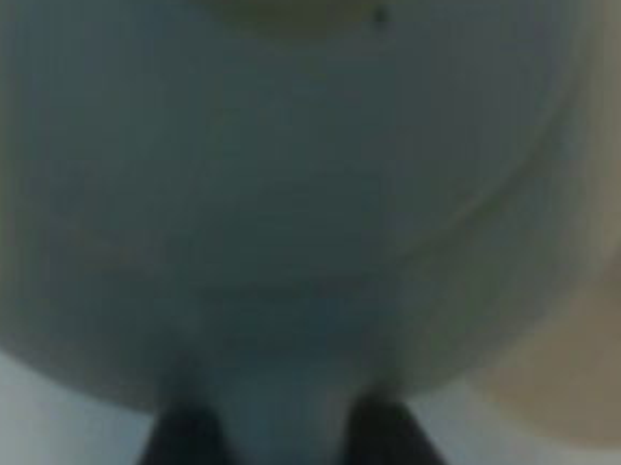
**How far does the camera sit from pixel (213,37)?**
Around 0.149 m.

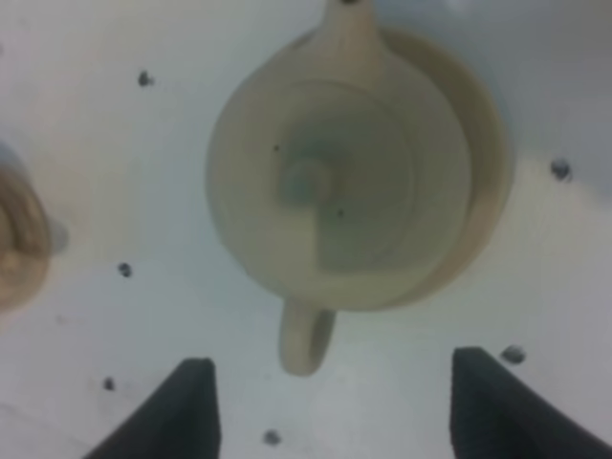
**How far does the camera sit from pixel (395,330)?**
Around 0.235 m.

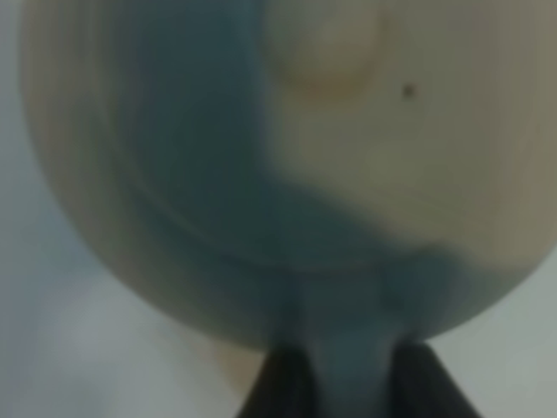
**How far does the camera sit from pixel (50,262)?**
Around 0.230 m.

